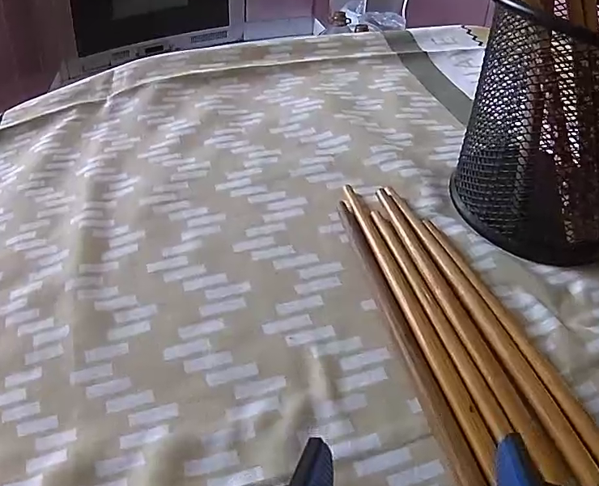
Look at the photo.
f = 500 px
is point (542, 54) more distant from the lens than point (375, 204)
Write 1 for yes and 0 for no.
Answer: 0
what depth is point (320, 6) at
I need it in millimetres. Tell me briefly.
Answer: That's 2240 mm.
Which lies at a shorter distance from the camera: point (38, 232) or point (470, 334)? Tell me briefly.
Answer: Point (470, 334), it seems.
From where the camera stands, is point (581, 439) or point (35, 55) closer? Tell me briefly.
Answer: Point (581, 439) is nearer the lens.
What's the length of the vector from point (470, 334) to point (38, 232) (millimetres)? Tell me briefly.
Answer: I'd say 188 mm.
